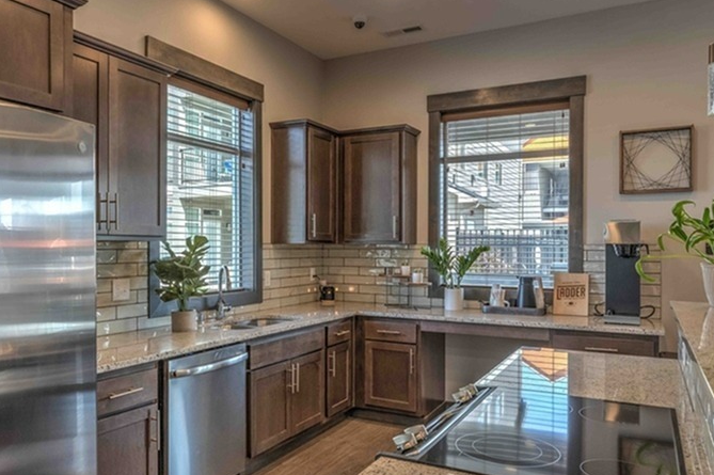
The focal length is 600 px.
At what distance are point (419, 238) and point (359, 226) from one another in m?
0.53

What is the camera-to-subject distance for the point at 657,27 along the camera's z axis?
449 cm

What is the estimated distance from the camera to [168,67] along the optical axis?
3300 millimetres

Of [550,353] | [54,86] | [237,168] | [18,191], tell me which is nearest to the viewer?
[18,191]

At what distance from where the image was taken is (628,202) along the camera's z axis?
4.54 meters

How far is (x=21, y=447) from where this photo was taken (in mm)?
1950

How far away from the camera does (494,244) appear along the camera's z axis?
504cm

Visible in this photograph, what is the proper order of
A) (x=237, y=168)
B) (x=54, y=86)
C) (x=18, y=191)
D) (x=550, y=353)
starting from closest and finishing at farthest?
1. (x=18, y=191)
2. (x=54, y=86)
3. (x=550, y=353)
4. (x=237, y=168)

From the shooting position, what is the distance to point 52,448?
2058 mm

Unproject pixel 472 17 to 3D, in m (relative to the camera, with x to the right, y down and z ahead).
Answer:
(0.85, -1.65, 4.71)

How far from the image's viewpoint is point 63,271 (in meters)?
2.13

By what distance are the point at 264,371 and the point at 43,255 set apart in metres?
1.85

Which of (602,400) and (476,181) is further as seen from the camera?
(476,181)

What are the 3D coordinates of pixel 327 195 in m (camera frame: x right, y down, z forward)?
(-0.26, -0.34, 5.05)

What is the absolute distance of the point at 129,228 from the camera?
3.04 meters

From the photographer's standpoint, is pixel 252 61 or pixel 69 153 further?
pixel 252 61

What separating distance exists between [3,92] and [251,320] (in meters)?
2.45

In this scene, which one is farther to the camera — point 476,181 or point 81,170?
point 476,181

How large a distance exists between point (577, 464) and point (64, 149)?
1.98 m

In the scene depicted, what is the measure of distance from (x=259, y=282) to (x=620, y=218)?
2.72 m

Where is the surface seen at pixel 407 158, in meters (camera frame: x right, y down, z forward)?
(0.40, -0.65, 5.07)

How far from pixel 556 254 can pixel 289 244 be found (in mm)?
2124

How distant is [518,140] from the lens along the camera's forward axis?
16.4 ft
